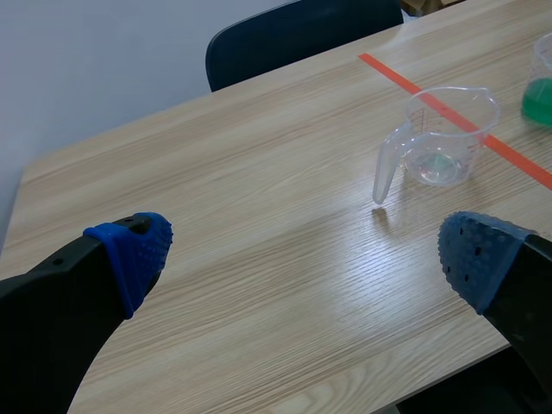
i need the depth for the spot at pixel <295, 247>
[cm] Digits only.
38.0
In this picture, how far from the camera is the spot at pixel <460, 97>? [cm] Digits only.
37.9
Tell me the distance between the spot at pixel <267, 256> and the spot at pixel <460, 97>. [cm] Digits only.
28.1
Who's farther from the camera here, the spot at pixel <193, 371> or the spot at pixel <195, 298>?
spot at pixel <195, 298>
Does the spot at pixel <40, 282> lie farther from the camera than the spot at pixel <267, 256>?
Nope.
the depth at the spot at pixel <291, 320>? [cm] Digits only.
32.5
